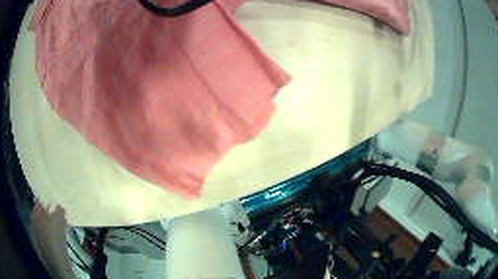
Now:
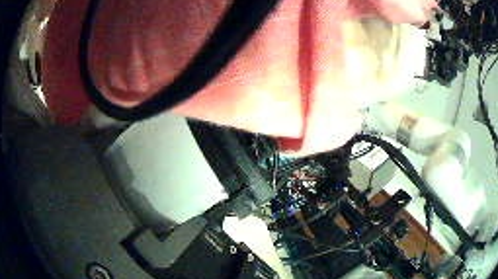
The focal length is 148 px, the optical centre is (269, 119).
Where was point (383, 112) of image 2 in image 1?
[401, 133]
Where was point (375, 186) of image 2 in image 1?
[371, 204]
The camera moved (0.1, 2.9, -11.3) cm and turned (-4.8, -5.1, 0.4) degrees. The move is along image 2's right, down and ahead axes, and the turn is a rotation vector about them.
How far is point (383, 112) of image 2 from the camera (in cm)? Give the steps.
Same point in image 1: (401, 133)
Lens distortion: too large to triangulate
Depth ~ 34.7 cm
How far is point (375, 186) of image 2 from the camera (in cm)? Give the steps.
Same point in image 1: (371, 204)
Lens distortion: too large to triangulate
Depth ~ 103.4 cm
